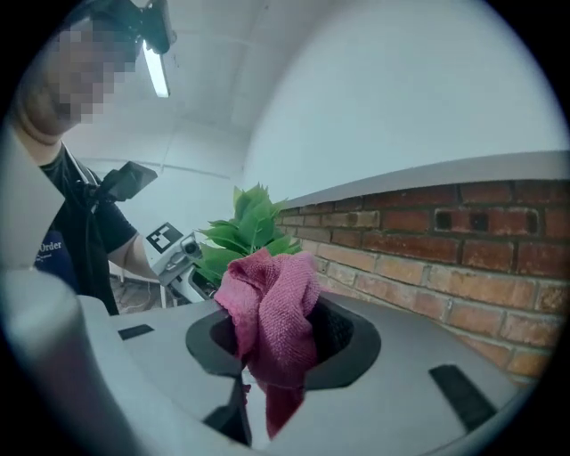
Prompt: Which is further into the scene, pixel (244, 142) or pixel (222, 305)? Use a full sentence.
Response: Looking at pixel (244, 142) and pixel (222, 305), the one further back is pixel (244, 142).

Prompt: From where the camera is, is pixel (291, 301) the more distant one compared to pixel (231, 206)? Yes or no?
Response: No

Prompt: Tell me which of pixel (308, 117) and pixel (241, 132) is more distant from the lens. Use a full sentence.
Response: Between pixel (308, 117) and pixel (241, 132), the greater distance from the camera belongs to pixel (241, 132).

Prompt: What depth would a depth sensor at the camera report for pixel (300, 132)? Use a full sentence.
Response: Relative to the camera, pixel (300, 132) sits at a depth of 48.8 centimetres.

